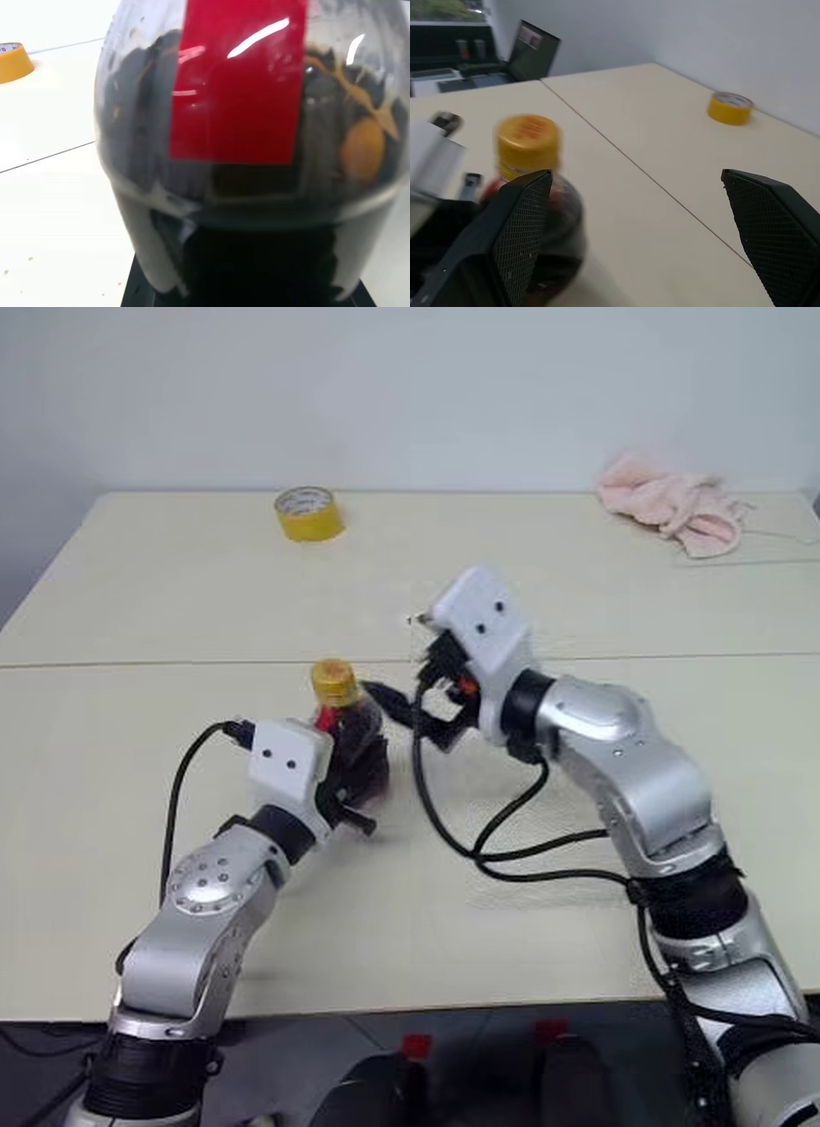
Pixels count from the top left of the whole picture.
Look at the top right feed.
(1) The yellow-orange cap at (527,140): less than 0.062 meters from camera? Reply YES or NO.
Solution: NO
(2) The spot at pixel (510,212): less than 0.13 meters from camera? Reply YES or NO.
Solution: YES
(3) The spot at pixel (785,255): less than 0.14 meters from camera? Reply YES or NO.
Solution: YES
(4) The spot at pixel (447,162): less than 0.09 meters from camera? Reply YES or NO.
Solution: NO
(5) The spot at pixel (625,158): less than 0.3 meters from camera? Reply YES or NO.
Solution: NO
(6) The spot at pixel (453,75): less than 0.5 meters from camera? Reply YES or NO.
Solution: NO
